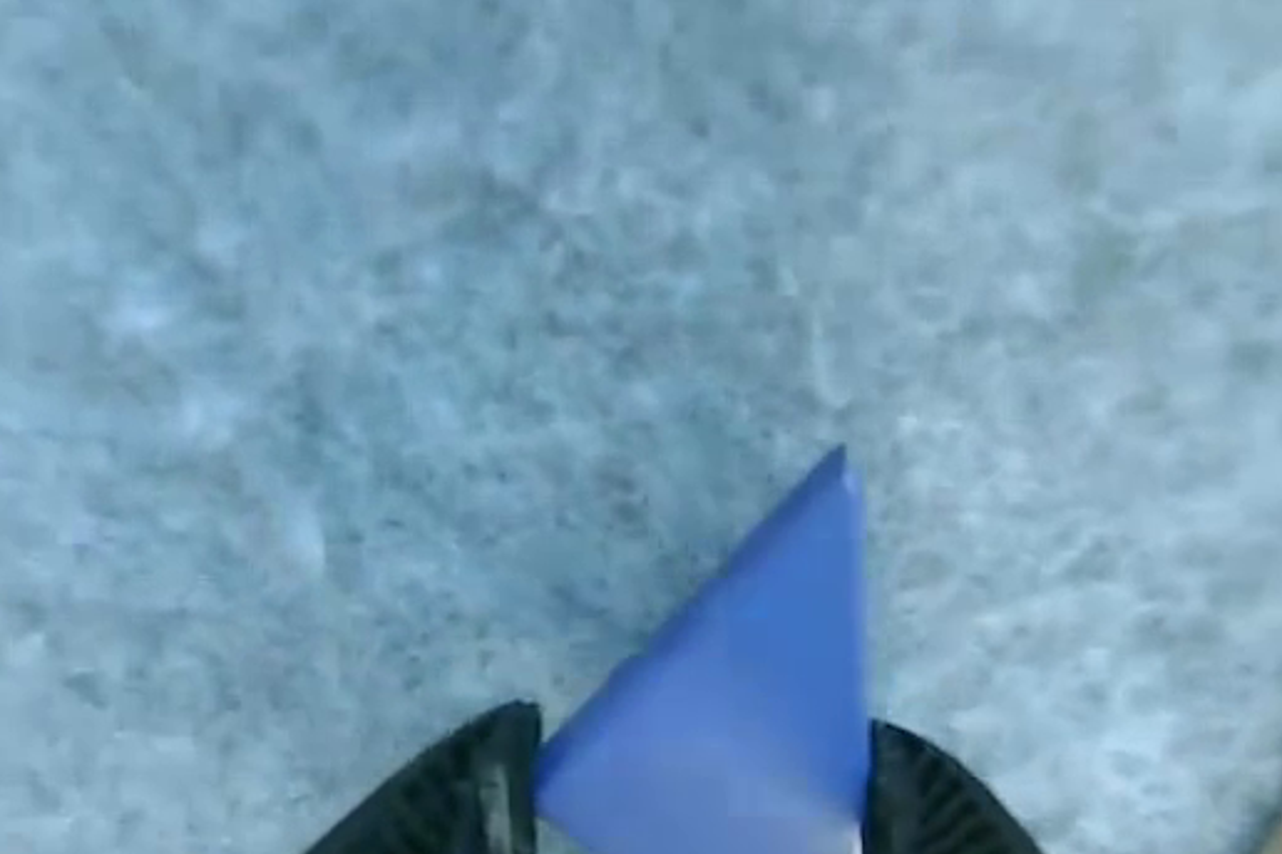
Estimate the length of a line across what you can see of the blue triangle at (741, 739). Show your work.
Actual size ≈ 3.3 cm
Edges: (547, 741), (867, 738)
Size in pixels = √((867 − 547)² + (741 − 738)²) = 320 px
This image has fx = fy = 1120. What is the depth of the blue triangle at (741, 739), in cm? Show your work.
Depth = focal length × actual size / size in pixels = 1120 × 3.3 / 320 = 11.6 cm
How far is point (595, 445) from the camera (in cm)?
12.0
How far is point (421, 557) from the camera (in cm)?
12.5
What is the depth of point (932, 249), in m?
0.111
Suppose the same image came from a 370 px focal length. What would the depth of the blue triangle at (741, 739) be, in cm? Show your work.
Depth = focal length × actual size / size in pixels = 370 × 3.3 / 320 = 3.8 cm
